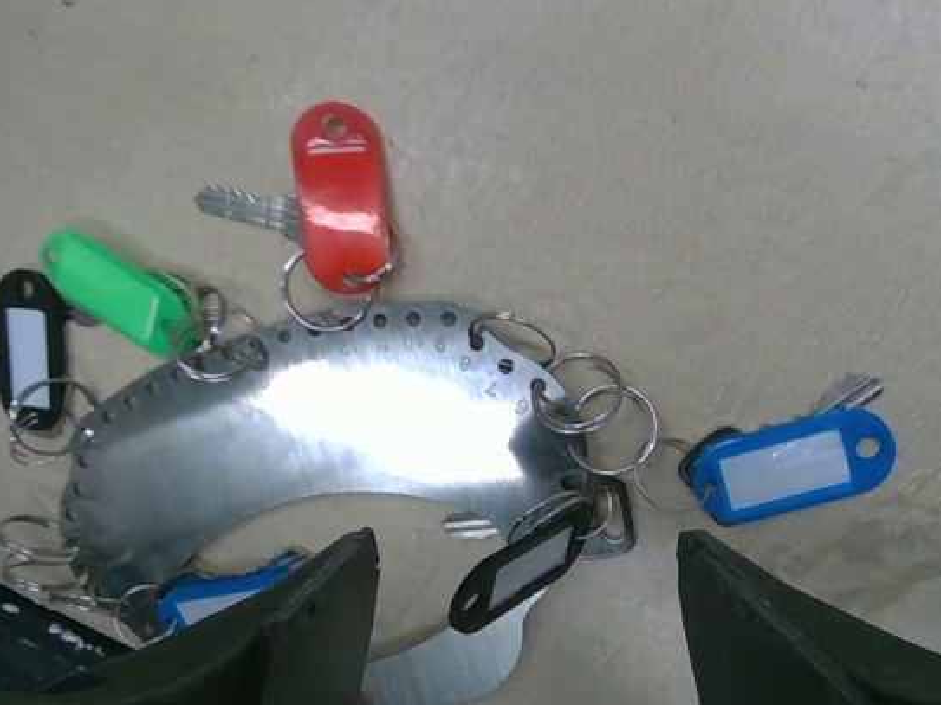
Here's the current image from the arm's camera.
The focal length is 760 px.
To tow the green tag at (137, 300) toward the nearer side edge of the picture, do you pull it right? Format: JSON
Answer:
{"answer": "no"}
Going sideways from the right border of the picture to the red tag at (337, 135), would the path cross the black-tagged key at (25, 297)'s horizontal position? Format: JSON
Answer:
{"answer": "no"}
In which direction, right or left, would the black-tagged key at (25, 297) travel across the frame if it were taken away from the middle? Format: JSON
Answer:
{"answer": "left"}
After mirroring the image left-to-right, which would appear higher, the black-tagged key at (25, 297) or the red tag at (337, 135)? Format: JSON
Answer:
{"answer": "the red tag"}
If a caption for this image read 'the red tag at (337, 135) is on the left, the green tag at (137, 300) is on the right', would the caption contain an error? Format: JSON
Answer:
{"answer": "yes"}
